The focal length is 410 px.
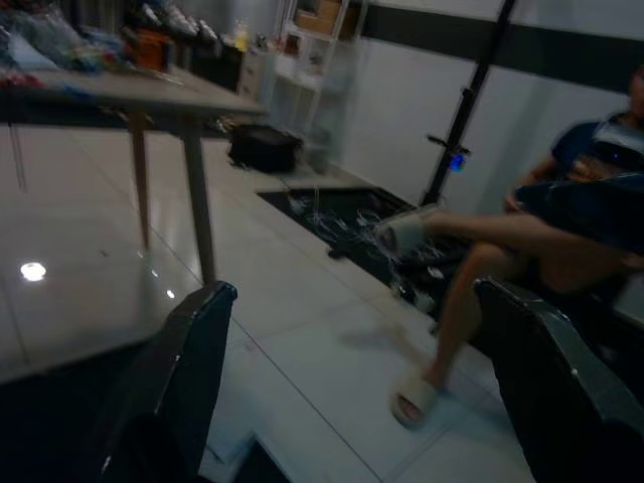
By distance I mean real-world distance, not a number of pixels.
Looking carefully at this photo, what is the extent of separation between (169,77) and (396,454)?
1.118m

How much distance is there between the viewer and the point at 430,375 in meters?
1.236

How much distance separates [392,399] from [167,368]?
1206 millimetres

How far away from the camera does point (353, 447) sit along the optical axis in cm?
102.3

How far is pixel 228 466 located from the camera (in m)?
0.882

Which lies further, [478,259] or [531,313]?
[478,259]

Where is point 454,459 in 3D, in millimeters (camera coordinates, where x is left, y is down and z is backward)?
(-330, 575, -1067)

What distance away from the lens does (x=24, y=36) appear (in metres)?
0.867

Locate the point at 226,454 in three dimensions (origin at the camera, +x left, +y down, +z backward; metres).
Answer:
(0.221, 0.475, -0.901)

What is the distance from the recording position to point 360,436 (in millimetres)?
1056

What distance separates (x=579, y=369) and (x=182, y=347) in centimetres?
7.1

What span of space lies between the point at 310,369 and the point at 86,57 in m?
0.978

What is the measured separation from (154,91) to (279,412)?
819mm

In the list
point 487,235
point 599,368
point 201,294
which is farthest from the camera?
point 487,235

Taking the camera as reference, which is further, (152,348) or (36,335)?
(36,335)

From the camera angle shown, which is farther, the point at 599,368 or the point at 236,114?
the point at 236,114

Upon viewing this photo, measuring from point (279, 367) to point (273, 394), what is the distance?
0.347 feet

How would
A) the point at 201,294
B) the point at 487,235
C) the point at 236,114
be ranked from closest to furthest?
the point at 201,294, the point at 236,114, the point at 487,235

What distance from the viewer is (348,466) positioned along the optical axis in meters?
0.974

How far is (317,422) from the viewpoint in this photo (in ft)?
3.489

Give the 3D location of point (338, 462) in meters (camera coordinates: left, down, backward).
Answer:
(-0.027, 0.532, -0.974)

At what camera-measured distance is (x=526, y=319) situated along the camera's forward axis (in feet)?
0.286

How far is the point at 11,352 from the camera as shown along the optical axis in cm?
102.3
